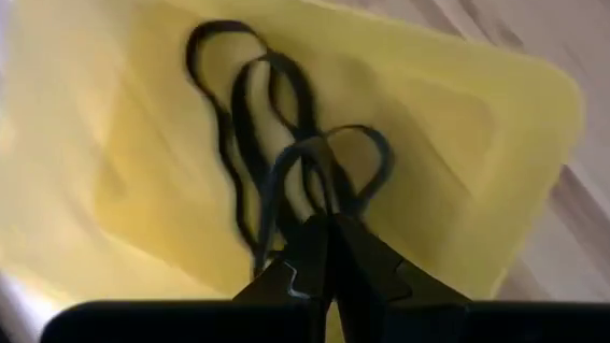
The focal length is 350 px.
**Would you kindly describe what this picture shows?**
A blurry view from above shows a dark gripper reaching into a yellow container that holds looped, dark, strap-like material.

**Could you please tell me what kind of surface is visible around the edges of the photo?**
A wood-grain surface

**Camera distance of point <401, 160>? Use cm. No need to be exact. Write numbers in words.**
nineteen centimetres

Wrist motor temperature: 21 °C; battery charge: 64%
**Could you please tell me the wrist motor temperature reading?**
21 °C

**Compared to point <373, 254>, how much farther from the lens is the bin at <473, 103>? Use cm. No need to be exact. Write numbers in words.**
ten centimetres

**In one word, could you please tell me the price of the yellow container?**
Unknown

